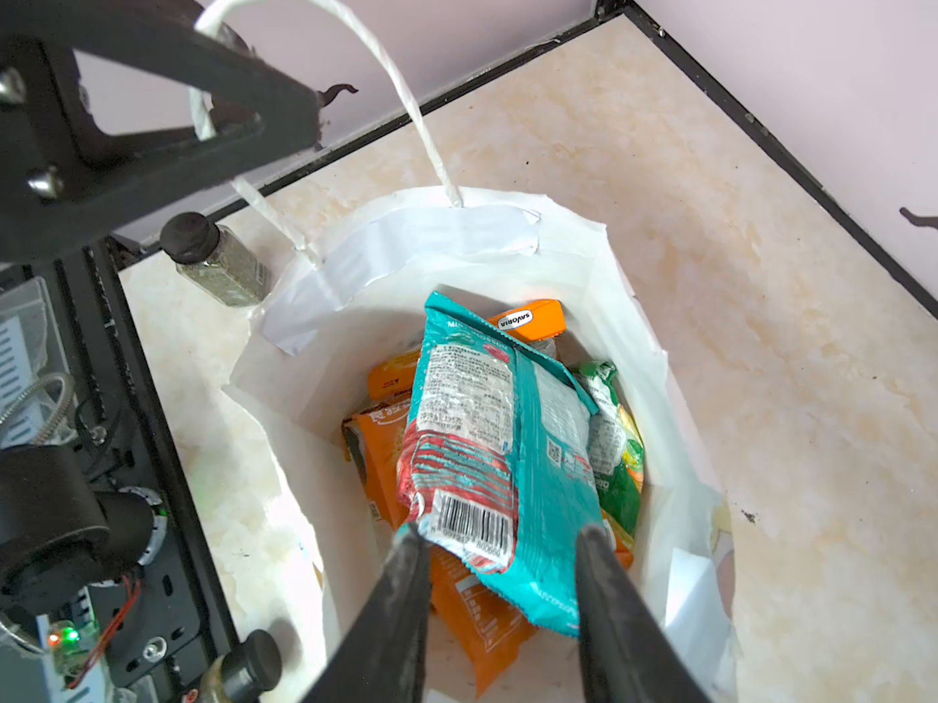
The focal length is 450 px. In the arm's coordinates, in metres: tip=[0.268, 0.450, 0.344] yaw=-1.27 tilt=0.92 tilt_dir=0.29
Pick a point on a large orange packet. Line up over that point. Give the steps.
Large orange packet: pixel (484, 622)
Where the gripper would land: (492, 542)
Error right in the image ≈ -0.003 m
Error up in the image ≈ -0.030 m
Image right, in the arm's axes = (cos(yaw), sin(yaw)) = (cos(-1.27), sin(-1.27)) = (0.296, -0.955)
Image up, in the arm's axes = (-sin(yaw), cos(yaw)) = (0.955, 0.296)
Move = error right * image right + error up * image up = -0.003 * (0.296, -0.955) + (-0.030) * (0.955, 0.296) = (-0.030, -0.006) m
Target = tip + move = (0.268, 0.450) + (-0.030, -0.006) = (0.238, 0.444) m
Length of the move = sqrt((-0.030)^2 + (-0.006)^2) = 0.031 m
Already lined up (within 0.02 m)? 0.031 >= 0.02, so no
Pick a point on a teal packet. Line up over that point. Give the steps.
Teal packet: pixel (497, 489)
Where the gripper would land: (492, 542)
Error right in the image ≈ 0.003 m
Error up in the image ≈ 0.019 m
Image right, in the arm's axes = (cos(yaw), sin(yaw)) = (cos(-1.27), sin(-1.27)) = (0.296, -0.955)
Image up, in the arm's axes = (-sin(yaw), cos(yaw)) = (0.955, 0.296)
Move = error right * image right + error up * image up = 0.003 * (0.296, -0.955) + 0.019 * (0.955, 0.296) = (0.019, 0.003) m
Target = tip + move = (0.268, 0.450) + (0.019, 0.003) = (0.287, 0.453) m
Length of the move = sqrt(0.019^2 + 0.003^2) = 0.019 m
Already lined up (within 0.02 m)? 0.019 < 0.02, so yes
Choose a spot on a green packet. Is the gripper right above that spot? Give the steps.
Green packet: pixel (617, 453)
Where the gripper would land: (492, 542)
Error right in the image ≈ 0.081 m
Error up in the image ≈ 0.045 m
Image right, in the arm's axes = (cos(yaw), sin(yaw)) = (cos(-1.27), sin(-1.27)) = (0.296, -0.955)
Image up, in the arm's axes = (-sin(yaw), cos(yaw)) = (0.955, 0.296)
Move = error right * image right + error up * image up = 0.081 * (0.296, -0.955) + 0.045 * (0.955, 0.296) = (0.067, -0.064) m
Target = tip + move = (0.268, 0.450) + (0.067, -0.064) = (0.335, 0.386) m
Length of the move = sqrt(0.067^2 + (-0.064)^2) = 0.093 m
Lined up (within 0.02 m)? 0.093 >= 0.02, so no
